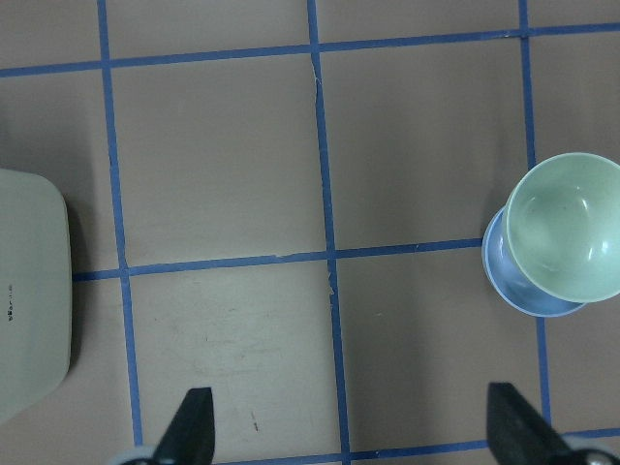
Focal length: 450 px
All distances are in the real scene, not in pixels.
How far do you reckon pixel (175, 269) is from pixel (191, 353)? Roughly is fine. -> 4 in
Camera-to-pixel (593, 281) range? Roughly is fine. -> 18 in
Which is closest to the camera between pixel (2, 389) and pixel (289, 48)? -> Pixel (2, 389)
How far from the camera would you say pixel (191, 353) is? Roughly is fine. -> 20 in
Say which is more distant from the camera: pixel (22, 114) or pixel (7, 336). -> Pixel (22, 114)
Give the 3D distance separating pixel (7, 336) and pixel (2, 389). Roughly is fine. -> 2 in
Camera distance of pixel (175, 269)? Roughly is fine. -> 20 in
